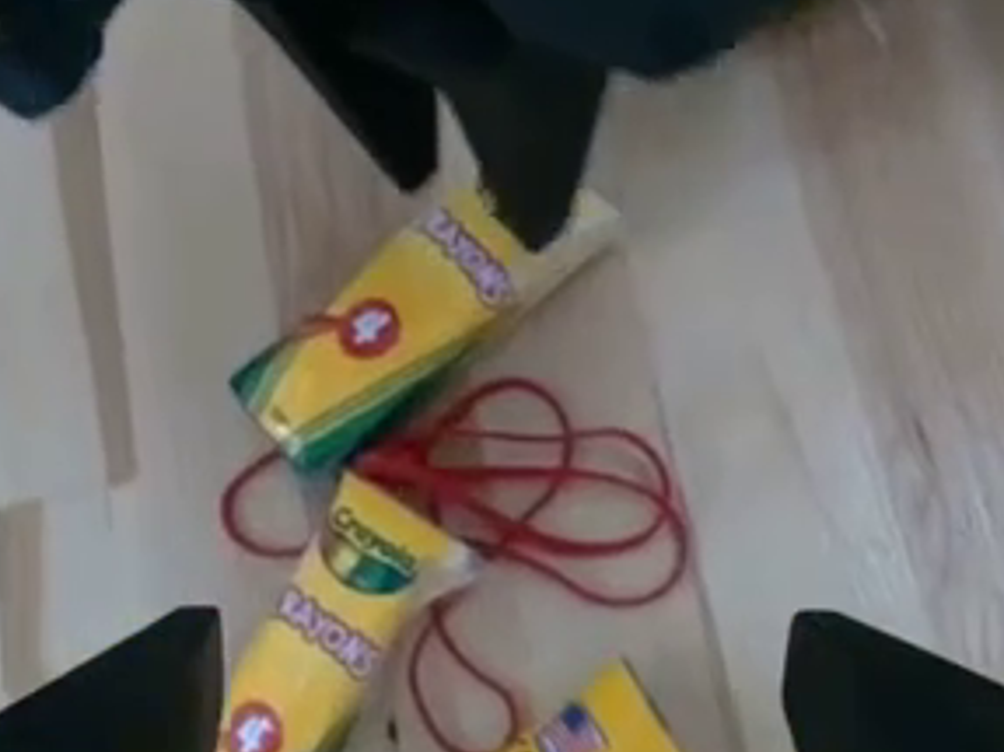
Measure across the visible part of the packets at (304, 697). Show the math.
Real size ≈ 2.9 cm
Edges: (242, 658), (352, 727)
Size in the image = √((352 - 242)² + (727 - 658)²) = 130 px
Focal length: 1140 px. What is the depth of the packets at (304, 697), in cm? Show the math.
Depth = focal length · real size / size in the image = 1140 · 2.9 / 130 = 25.4 cm
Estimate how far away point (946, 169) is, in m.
0.264
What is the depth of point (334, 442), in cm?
26.5
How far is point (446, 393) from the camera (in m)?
0.279
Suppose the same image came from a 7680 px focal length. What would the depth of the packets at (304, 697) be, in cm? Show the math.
Depth = focal length · real size / size in the image = 7680 · 2.9 / 130 = 171.3 cm
